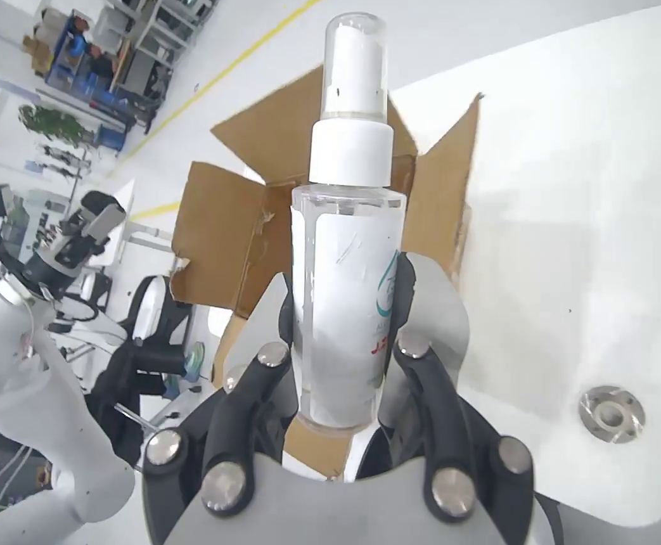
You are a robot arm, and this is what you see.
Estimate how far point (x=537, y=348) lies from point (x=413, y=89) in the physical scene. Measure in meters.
0.491 m
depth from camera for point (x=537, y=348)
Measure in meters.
0.338 m
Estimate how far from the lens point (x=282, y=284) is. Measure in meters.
0.111 m
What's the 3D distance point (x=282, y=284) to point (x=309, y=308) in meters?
0.018 m
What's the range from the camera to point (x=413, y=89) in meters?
0.556 m
